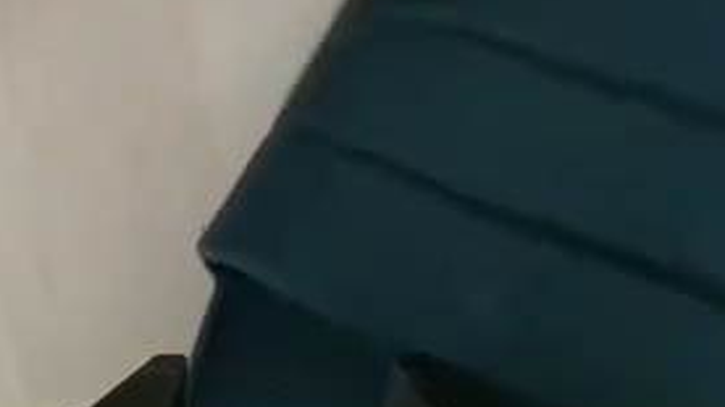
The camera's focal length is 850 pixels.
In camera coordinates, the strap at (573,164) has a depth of 150 millimetres.
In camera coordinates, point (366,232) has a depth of 149 millimetres.
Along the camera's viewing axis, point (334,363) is 151 millimetres out.
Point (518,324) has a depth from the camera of 145 millimetres.
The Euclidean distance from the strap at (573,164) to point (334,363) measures 53 millimetres.
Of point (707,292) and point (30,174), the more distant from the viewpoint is point (30,174).
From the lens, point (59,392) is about 186 millimetres away.
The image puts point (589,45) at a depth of 154 millimetres.
